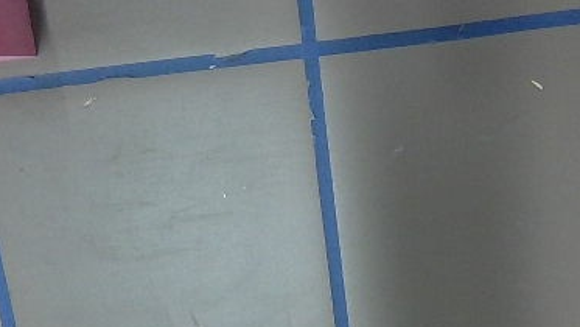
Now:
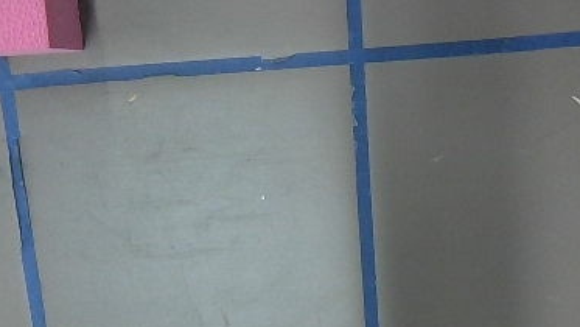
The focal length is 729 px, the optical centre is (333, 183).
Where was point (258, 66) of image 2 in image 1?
[212, 64]
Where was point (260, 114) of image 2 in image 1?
[217, 112]
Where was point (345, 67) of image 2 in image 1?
[299, 62]
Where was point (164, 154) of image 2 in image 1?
[123, 157]
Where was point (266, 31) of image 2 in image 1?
[218, 29]
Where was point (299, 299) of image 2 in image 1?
[266, 297]
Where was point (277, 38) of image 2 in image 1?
[229, 35]
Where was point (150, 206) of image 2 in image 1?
[112, 209]
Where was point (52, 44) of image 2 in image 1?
out of view
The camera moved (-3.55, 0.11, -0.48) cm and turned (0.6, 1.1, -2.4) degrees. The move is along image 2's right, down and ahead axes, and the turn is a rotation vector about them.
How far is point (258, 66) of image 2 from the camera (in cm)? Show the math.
Match in image 1: (212, 64)
Lens distortion: small
Without the rotation = (212, 64) rotated by (-0.6, -1.1, 2.4) degrees = (203, 66)
Parallax in x = 203 - 258 = -55 px
Pixels from centre = 203 - 333 = -130 px
Depth = (focal length * move right - pixels from centre * move ahead) / parallax = (729 * (-3.55) - (-130) * (-0.48)) / (-55) = (-2587.95 - 62.4) / (-55) = -2650.35 / (-55) = 48.2 cm
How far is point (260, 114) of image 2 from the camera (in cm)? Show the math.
Match in image 1: (217, 112)
Lens distortion: small
Without the rotation = (217, 112) rotated by (-0.6, -1.1, 2.4) degrees = (206, 114)
Parallax in x = 206 - 260 = -54 px
Pixels from centre = 206 - 333 = -127 px
Depth = (focal length * move right - pixels from centre * move ahead) / parallax = (729 * (-3.55) - (-127) * (-0.48)) / (-54) = (-2587.95 - 60.96) / (-54) = -2648.91 / (-54) = 49.1 cm
